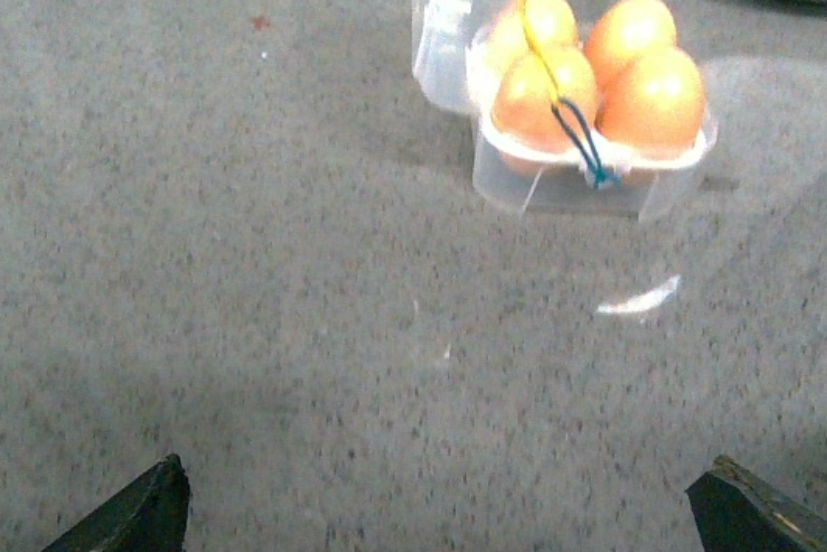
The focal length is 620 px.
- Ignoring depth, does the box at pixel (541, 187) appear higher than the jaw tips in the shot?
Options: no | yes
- yes
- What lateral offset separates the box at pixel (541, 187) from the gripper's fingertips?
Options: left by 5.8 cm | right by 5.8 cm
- right by 5.8 cm
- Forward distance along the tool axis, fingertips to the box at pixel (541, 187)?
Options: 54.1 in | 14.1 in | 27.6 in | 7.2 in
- 7.2 in
